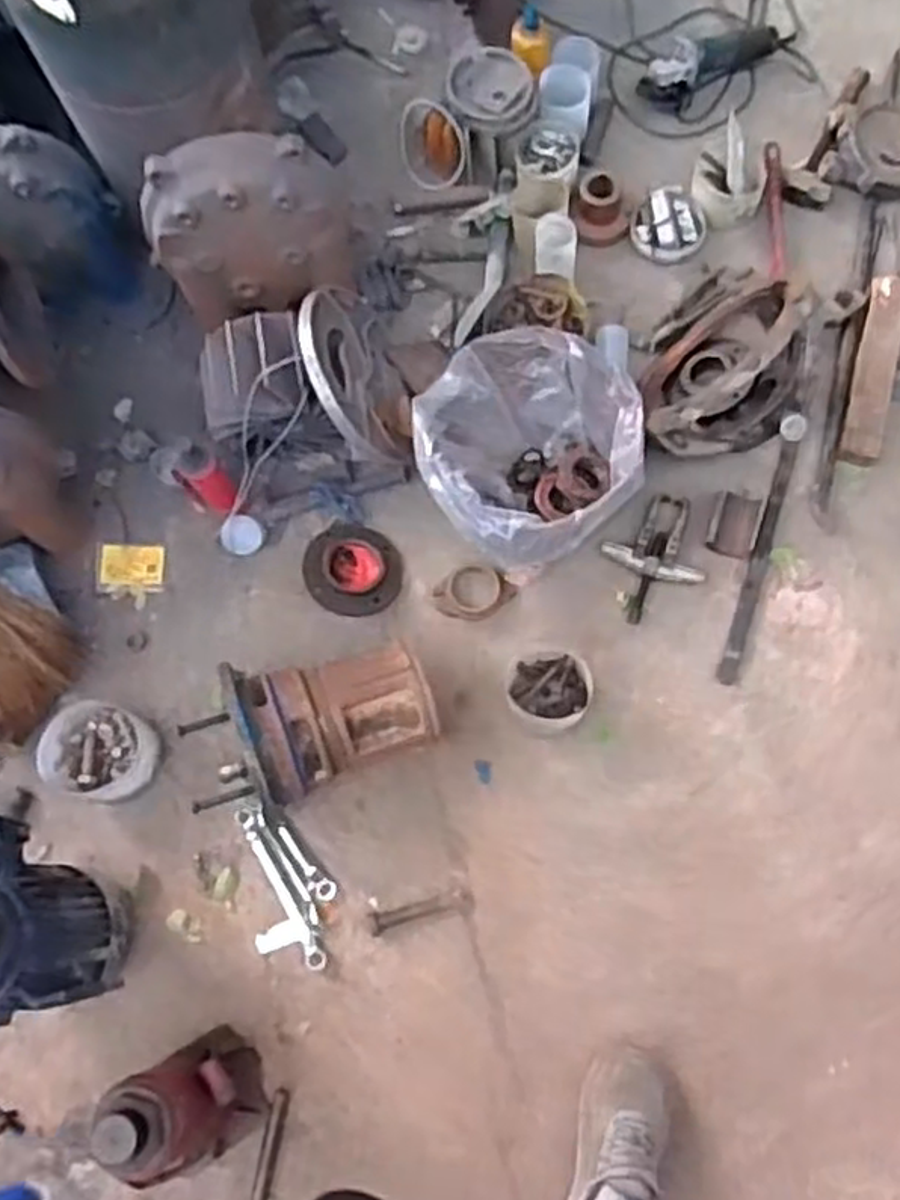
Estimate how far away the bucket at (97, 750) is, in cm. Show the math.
Edge pixels: (32, 753), (162, 752)
Actual span ≈ 20.0 cm
Span in the image = √((162 − 32)² + (753 − 752)²) = 130 px
Focal length ≈ 990 px
Distance from the camera = focal length × actual span ÷ span in the image = 990 × 20.0 ÷ 130 = 152.3 cm
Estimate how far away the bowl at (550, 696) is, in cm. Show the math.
Edge pixels: (506, 691), (594, 691)
Actual span ≈ 13.4 cm
Span in the image = 594 − 506 = 88 px
Distance from the camera = focal length × actual span ÷ span in the image = 990 × 13.4 ÷ 88 = 150.8 cm
